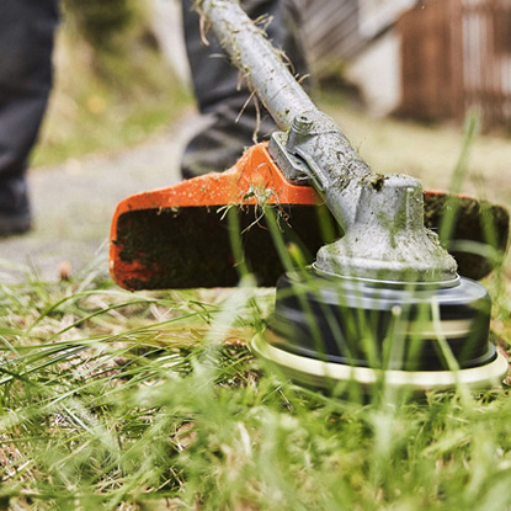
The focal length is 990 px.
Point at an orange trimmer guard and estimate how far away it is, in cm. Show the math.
Pixel: (246, 187)
Edge pixels: (113, 235), (505, 213)
Span in pixels = sqrt((505 - 113)**2 + (235 - 213)**2) = 393 px
Real span ~ 24.1 cm
Distance = focal length * real span / span in pixels = 990 * 24.1 / 393 = 60.7 cm
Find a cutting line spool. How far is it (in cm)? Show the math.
Pixel: (381, 334)
Edge pixels: (260, 334), (491, 344)
Span in pixels = sqrt((491 - 260)**2 + (344 - 334)**2) = 231 px
Real span ~ 11.2 cm
Distance = focal length * real span / span in pixels = 990 * 11.2 / 231 = 48.0 cm
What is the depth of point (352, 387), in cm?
46.5
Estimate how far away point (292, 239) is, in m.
0.623
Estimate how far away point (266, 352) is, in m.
0.507
